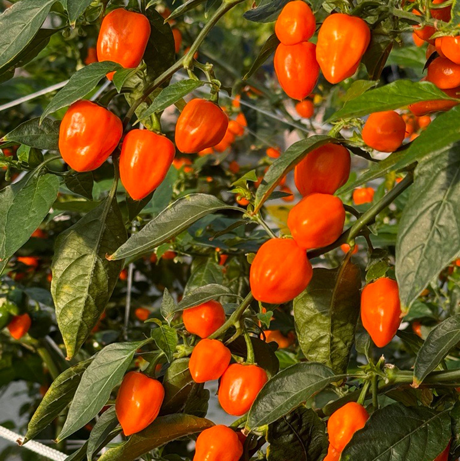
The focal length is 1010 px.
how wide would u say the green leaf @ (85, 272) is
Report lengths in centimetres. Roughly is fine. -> 4
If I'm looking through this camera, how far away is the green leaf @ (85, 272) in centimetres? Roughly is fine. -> 62
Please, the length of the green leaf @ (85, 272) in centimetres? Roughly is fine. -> 10
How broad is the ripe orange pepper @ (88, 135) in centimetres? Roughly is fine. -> 3
